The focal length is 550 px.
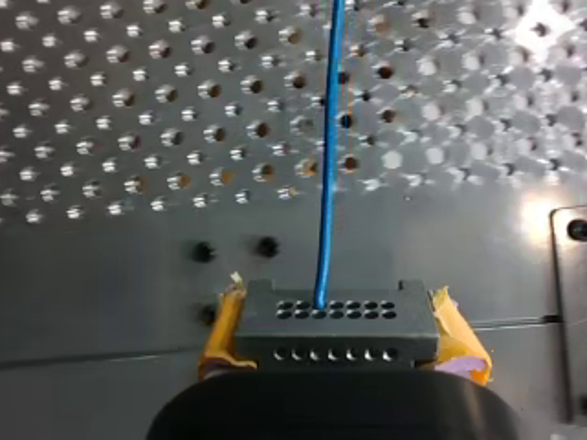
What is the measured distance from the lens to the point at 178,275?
26.3 centimetres

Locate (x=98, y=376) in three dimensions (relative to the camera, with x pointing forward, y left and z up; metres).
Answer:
(0.269, 0.093, -0.075)

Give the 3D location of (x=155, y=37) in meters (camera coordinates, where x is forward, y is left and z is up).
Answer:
(0.260, 0.063, 0.083)

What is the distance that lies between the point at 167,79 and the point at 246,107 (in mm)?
38

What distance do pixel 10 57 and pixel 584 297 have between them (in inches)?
11.19

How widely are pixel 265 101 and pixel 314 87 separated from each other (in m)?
0.024

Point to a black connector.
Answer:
(338, 323)

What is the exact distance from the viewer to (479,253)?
24.8cm

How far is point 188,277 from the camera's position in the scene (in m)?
0.262

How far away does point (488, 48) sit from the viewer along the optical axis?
245 millimetres

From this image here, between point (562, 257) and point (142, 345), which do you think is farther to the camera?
point (142, 345)

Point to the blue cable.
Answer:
(329, 138)

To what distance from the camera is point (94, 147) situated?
10.52 inches

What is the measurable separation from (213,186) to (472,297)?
0.130 metres

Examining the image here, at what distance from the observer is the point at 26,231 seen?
0.885 ft

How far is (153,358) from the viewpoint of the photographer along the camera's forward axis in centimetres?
26.6

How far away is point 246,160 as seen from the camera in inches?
10.14
